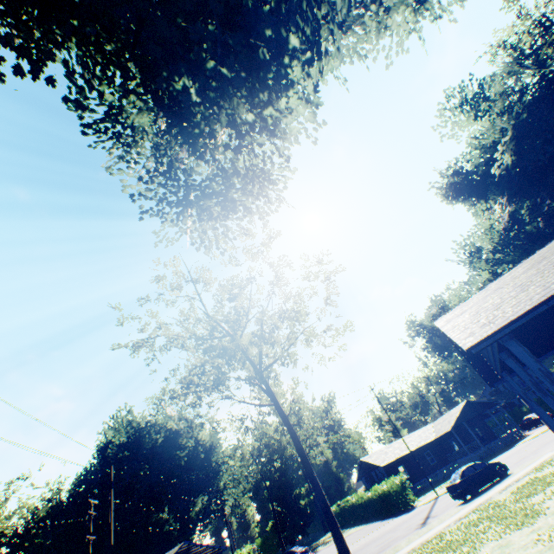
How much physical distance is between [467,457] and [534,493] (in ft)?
100

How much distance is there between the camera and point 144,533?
1630 inches

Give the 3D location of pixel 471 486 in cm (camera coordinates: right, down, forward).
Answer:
(1390, 1501, 1981)

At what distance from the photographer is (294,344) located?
776 inches

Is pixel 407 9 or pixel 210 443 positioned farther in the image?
pixel 210 443

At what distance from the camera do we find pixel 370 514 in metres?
37.7

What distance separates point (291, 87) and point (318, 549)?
50.3 meters

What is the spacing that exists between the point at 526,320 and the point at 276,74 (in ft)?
52.9

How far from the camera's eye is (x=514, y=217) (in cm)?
1934

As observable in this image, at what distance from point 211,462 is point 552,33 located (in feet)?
250

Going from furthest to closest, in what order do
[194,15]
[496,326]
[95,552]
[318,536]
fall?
[318,536] → [95,552] → [194,15] → [496,326]

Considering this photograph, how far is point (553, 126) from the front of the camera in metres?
15.6

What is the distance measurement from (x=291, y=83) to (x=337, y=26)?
296 cm

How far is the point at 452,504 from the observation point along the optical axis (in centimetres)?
2127

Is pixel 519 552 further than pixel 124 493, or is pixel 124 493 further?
pixel 124 493

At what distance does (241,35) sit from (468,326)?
41.4ft

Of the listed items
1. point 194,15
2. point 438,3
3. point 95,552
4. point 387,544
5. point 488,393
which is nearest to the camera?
point 194,15

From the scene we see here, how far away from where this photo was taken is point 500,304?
624cm

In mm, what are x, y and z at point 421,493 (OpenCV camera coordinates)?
(18746, 28034, 35812)

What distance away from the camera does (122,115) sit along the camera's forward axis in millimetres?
17047

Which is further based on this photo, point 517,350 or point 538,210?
point 538,210

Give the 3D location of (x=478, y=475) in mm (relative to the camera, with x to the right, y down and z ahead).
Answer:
(14758, 14568, 20312)

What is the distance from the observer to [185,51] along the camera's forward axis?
1323cm
